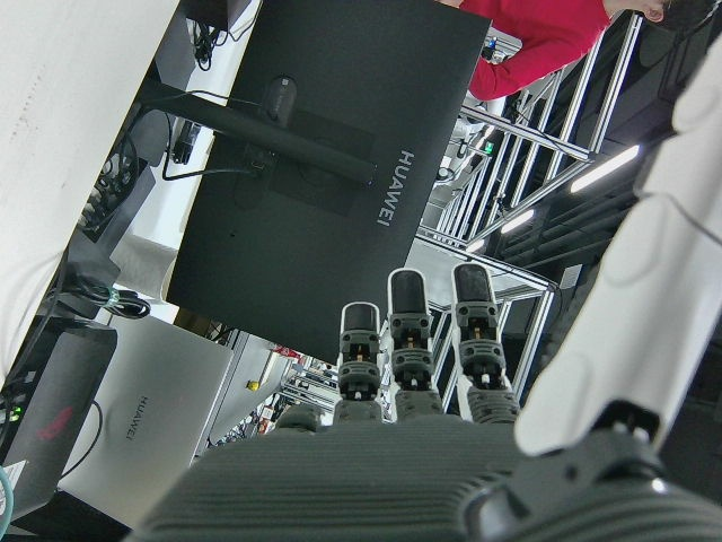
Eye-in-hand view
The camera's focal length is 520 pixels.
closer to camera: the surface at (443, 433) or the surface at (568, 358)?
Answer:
surface at (568, 358)
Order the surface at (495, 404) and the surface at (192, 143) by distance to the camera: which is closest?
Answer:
surface at (495, 404)
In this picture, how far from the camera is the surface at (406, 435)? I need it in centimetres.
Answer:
11.0
